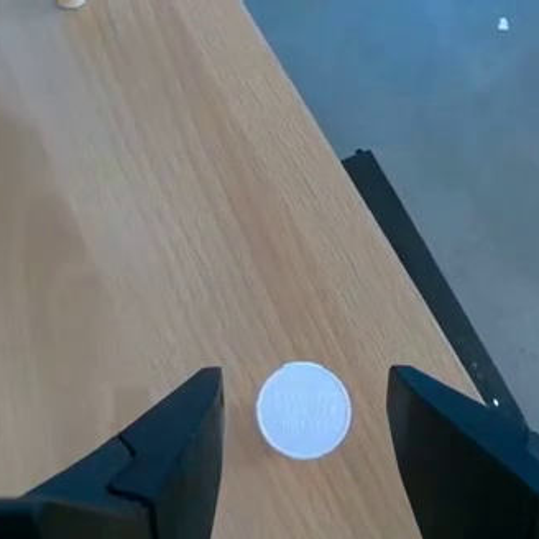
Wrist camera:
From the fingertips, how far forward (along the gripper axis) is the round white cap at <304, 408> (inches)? 1.2
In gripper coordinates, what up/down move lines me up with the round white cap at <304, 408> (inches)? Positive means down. 0.9
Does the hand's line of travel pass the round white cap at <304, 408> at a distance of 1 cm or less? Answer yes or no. no
